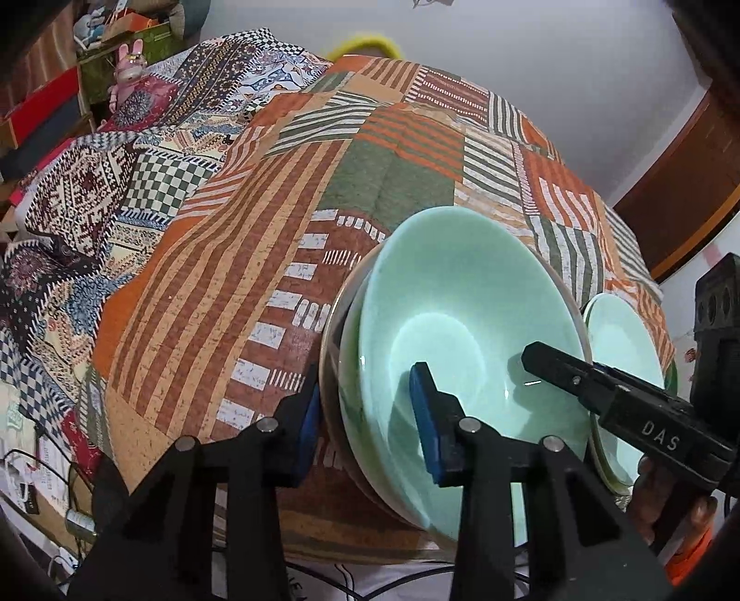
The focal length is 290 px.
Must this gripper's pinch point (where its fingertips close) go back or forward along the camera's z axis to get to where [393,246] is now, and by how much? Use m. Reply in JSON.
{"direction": "back", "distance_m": 0.025}

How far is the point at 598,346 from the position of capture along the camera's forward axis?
0.613ft

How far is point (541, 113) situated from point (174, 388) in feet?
6.36

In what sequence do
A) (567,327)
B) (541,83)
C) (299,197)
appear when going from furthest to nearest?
(541,83) → (299,197) → (567,327)

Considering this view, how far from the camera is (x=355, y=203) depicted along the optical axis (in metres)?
0.20

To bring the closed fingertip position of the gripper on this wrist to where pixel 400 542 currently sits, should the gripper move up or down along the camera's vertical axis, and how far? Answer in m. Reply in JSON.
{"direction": "down", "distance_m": 0.084}

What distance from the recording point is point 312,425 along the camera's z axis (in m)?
0.09

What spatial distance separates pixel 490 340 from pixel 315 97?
19.28 inches

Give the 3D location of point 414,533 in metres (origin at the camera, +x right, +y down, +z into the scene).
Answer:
(0.021, 0.115, 0.104)

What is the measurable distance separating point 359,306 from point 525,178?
331 millimetres

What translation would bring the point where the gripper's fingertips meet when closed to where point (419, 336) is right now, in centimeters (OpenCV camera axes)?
(2.4, -1.6, 1.0)

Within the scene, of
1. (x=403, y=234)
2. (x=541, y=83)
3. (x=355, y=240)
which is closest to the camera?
(x=403, y=234)

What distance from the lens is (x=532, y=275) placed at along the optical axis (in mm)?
142

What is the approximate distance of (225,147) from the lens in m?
0.36

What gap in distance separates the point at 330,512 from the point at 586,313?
0.23 m

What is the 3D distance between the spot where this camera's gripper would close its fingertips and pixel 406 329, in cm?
2.8

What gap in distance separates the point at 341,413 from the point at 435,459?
0.123ft

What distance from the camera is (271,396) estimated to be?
0.13 m

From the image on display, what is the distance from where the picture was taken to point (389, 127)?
0.27 meters

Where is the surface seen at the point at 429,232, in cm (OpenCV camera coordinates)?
(2.6, -3.0, 12.1)

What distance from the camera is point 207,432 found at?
0.12 metres

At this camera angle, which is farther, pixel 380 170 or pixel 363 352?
pixel 380 170

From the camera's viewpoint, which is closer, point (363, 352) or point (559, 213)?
point (363, 352)

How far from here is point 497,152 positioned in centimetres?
31.5

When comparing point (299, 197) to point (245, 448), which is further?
point (299, 197)

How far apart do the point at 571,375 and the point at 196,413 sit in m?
0.20

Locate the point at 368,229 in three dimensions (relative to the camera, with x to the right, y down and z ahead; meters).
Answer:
(-0.002, -0.047, 0.189)
